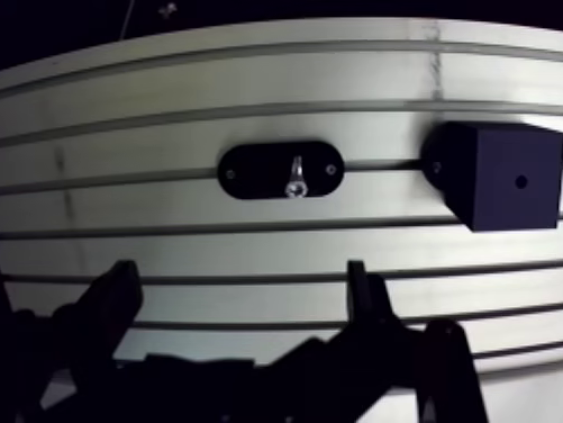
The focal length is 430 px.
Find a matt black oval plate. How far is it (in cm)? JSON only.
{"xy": [255, 163], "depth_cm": 34.1}
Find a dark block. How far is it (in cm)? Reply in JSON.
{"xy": [491, 162], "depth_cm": 28.3}
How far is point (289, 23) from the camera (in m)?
0.319
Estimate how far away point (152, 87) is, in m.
0.335
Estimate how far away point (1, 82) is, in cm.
32.9
